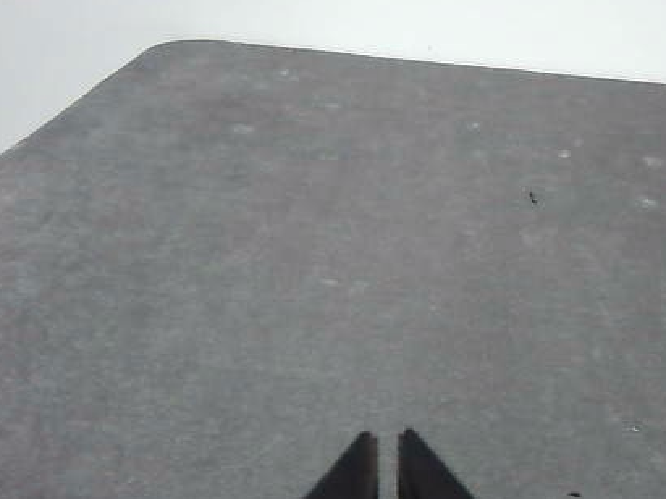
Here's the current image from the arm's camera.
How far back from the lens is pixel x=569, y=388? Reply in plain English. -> Pixel x=569, y=388 has a depth from the camera of 312 mm.
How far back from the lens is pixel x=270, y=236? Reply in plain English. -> Pixel x=270, y=236 has a depth from the camera of 417 mm.
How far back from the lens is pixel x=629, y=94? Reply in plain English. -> Pixel x=629, y=94 has a depth from the camera of 659 mm.
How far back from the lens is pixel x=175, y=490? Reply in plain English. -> Pixel x=175, y=490 has a depth from the camera of 261 mm.
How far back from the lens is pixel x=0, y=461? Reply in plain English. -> Pixel x=0, y=461 has a depth from the camera of 272 mm.
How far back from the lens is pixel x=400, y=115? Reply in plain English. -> Pixel x=400, y=115 has a depth from the camera of 593 mm.
